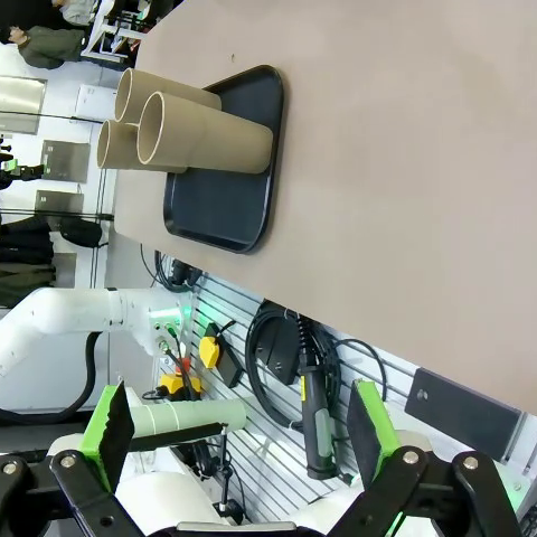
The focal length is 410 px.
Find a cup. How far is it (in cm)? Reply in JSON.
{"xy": [180, 133], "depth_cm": 42.3}
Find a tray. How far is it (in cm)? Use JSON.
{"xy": [213, 207], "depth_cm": 63.6}
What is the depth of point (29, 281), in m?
3.771
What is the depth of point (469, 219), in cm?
28.3
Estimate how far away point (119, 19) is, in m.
2.582
